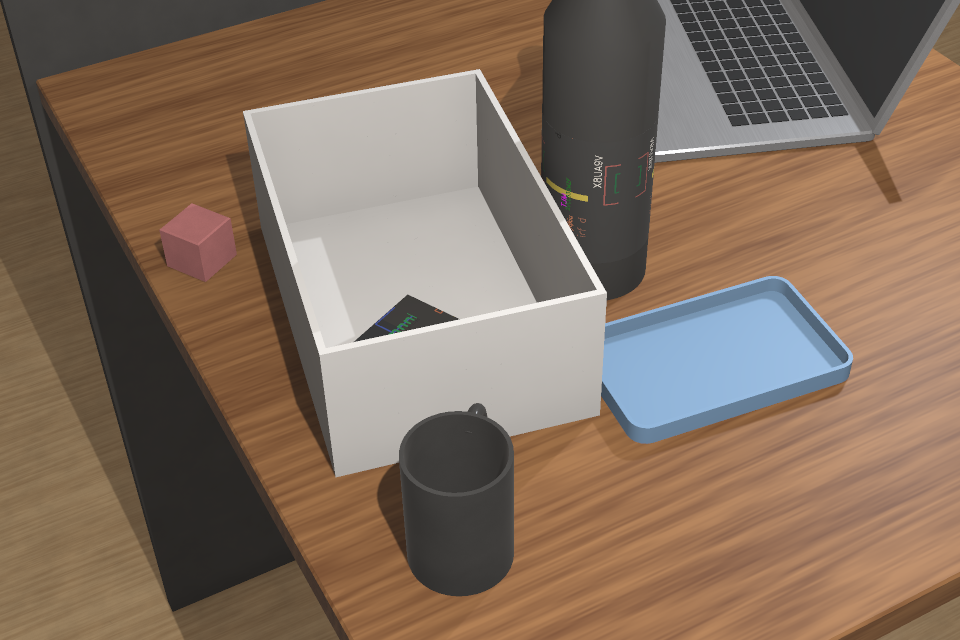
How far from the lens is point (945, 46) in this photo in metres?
3.053

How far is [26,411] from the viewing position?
2268 millimetres

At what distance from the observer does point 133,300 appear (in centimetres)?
160.3

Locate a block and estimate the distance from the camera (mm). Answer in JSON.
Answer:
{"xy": [198, 242], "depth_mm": 1118}

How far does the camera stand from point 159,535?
1.859 meters

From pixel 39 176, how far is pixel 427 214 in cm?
176.9

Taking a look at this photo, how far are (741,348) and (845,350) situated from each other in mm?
78

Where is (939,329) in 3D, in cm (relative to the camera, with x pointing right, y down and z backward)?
(36.1, 0.7, -108.7)

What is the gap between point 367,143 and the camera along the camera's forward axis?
116.6 cm

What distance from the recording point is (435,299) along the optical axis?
44.06 inches

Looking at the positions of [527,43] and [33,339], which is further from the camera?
[33,339]

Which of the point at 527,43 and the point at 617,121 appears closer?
the point at 617,121

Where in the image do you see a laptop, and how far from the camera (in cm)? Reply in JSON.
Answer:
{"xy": [787, 71], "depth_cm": 134.4}

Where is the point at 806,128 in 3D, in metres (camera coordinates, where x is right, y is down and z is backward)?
(0.301, -0.176, -1.273)

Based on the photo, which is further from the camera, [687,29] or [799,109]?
[687,29]

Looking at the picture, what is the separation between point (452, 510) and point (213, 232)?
1.293 feet

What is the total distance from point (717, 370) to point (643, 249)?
0.122 meters

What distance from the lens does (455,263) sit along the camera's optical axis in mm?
1152

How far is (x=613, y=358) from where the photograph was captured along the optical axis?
1.064 meters
